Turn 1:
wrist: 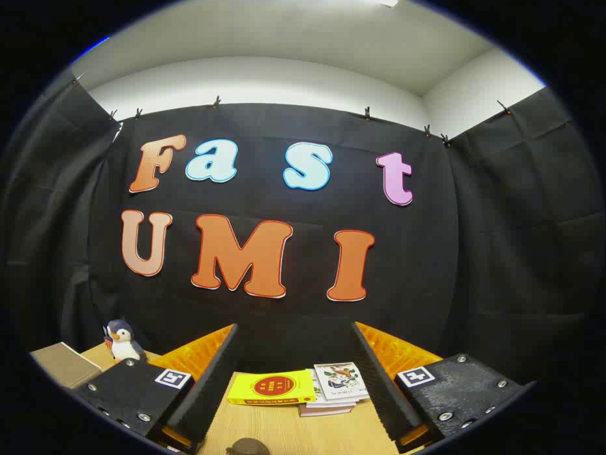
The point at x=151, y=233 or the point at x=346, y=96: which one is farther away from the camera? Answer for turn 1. point at x=346, y=96
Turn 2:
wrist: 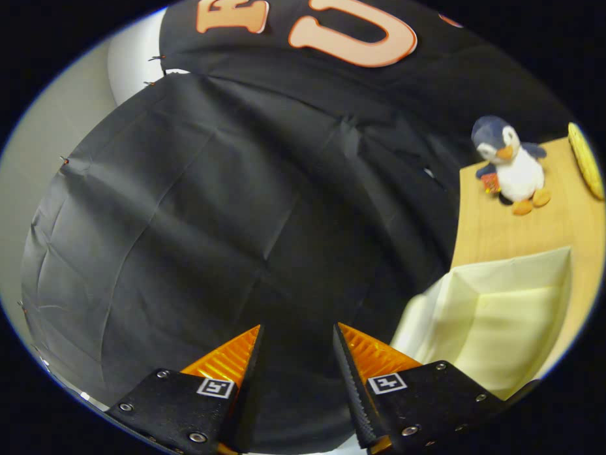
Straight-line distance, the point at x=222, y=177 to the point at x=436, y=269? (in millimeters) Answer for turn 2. 998
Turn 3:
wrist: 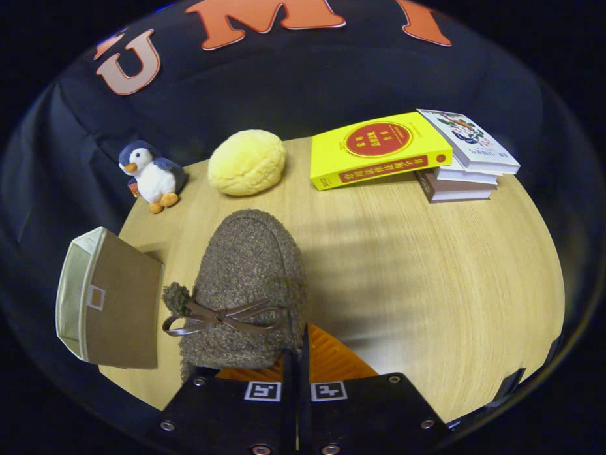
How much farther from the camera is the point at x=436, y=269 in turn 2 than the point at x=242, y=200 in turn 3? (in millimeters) 387
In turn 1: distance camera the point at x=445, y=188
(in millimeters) 984
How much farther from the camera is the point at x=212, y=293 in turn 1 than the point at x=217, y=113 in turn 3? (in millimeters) 225
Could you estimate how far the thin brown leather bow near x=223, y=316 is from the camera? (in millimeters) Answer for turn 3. 103
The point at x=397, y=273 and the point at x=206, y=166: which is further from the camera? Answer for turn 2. point at x=397, y=273
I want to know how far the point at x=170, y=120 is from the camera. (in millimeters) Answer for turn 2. 665
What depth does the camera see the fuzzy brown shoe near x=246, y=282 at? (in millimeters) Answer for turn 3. 120
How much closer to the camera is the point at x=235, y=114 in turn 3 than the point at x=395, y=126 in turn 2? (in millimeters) 138
